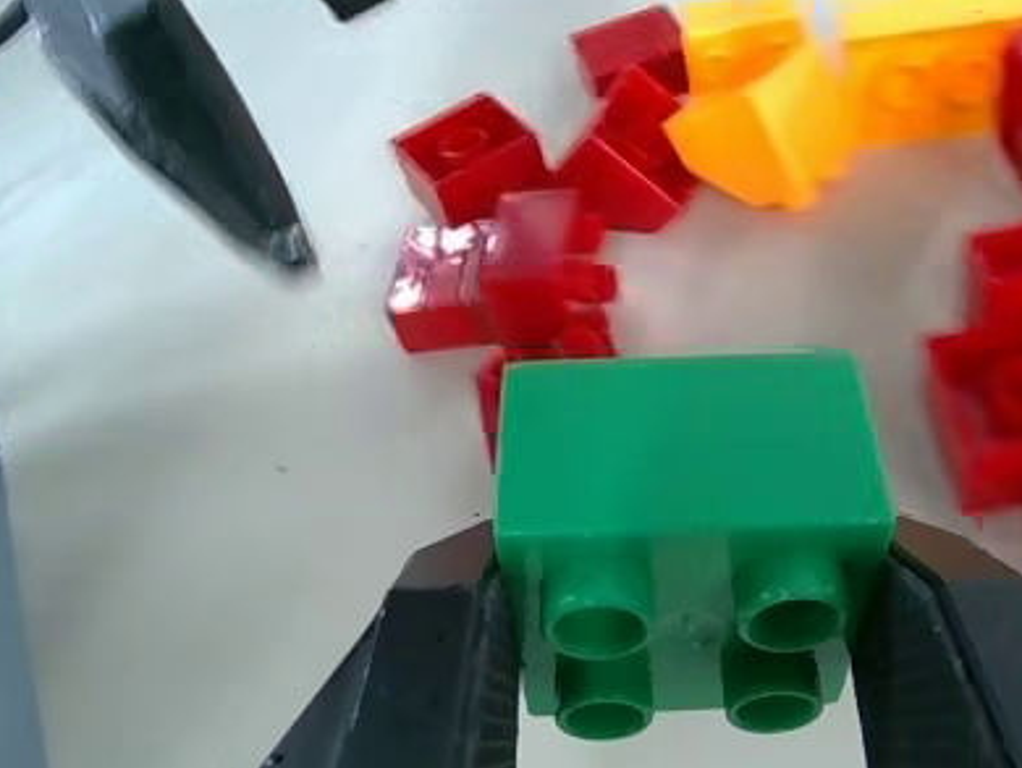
Q1. The green block width in cm?
A1. 3.2 centimeters.

